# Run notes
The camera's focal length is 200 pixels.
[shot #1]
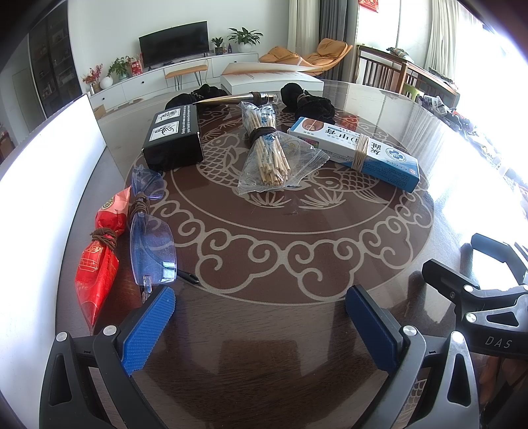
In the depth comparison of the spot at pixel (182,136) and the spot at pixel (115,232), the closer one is the spot at pixel (115,232).
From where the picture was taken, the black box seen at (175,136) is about 16.6 cm away.
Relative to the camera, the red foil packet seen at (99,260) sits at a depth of 10.2 cm.
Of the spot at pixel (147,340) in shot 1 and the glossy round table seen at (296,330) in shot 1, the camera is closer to the spot at pixel (147,340) in shot 1.
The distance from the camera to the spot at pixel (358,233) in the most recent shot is 14.3 cm.
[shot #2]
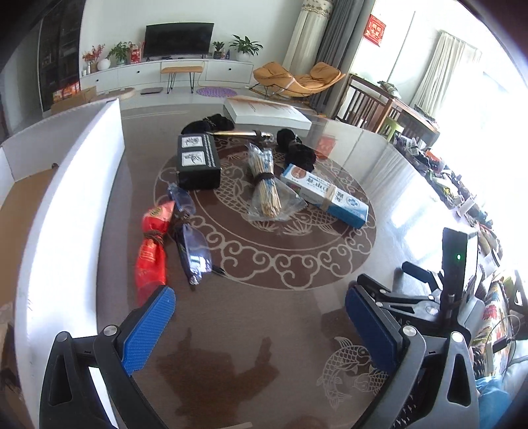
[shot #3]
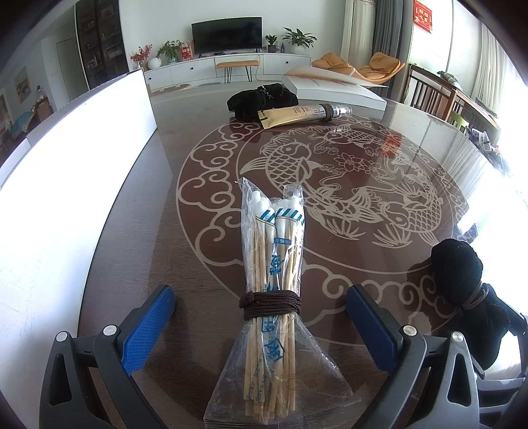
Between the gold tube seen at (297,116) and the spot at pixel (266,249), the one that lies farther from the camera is the gold tube seen at (297,116).
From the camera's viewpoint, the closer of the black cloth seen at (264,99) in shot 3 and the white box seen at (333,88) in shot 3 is the black cloth.
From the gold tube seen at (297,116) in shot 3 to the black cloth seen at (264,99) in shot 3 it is 5.4 cm.
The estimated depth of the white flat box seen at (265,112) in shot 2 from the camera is 44.7 cm.
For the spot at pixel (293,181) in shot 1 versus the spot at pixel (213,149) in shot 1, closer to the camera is the spot at pixel (293,181) in shot 1.
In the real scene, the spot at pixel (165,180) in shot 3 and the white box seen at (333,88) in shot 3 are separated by 36.4 cm, point to point.
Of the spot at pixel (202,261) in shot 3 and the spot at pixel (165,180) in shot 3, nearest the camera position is the spot at pixel (202,261) in shot 3.
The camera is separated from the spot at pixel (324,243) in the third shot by 13.8 cm.
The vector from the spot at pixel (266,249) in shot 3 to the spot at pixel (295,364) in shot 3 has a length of 5.6 cm.
